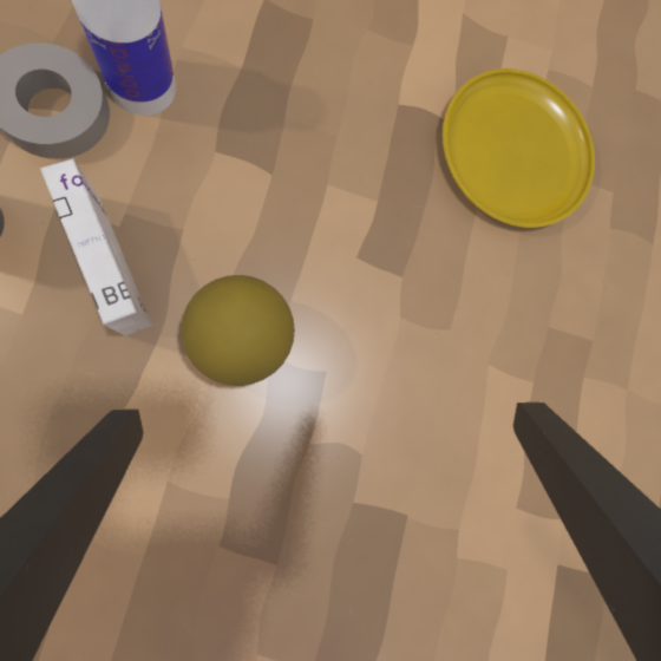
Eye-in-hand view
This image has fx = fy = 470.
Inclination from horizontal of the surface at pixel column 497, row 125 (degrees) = 0 deg
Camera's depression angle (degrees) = 76 deg
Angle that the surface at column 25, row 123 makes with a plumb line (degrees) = 90 deg
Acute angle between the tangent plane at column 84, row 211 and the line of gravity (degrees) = 90 deg
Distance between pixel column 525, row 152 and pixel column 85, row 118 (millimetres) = 321 mm
